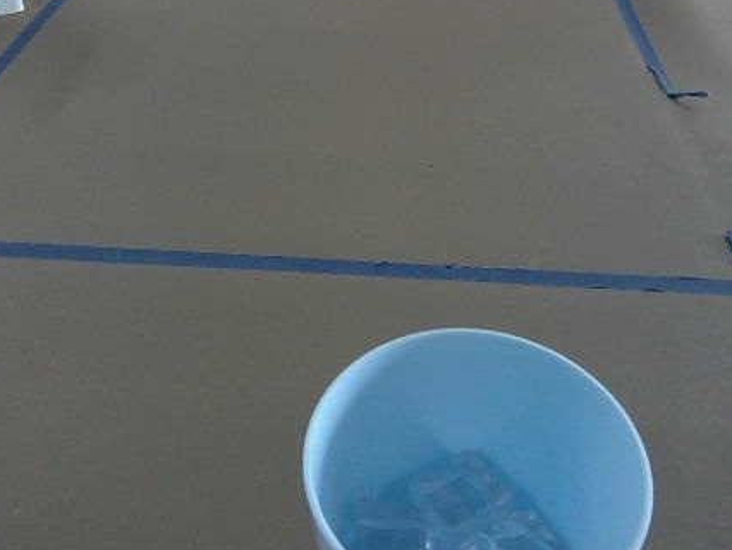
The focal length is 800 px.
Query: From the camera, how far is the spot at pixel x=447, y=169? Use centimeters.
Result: ~40.9 centimeters
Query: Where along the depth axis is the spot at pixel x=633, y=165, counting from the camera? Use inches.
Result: ~16.4 inches
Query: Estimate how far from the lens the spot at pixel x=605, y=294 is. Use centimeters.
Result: ~34.1 centimeters
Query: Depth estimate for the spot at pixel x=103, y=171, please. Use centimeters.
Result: ~40.1 centimeters
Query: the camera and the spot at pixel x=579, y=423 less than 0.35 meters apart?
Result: yes
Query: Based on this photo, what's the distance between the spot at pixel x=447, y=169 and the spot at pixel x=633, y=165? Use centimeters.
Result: ~9.9 centimeters
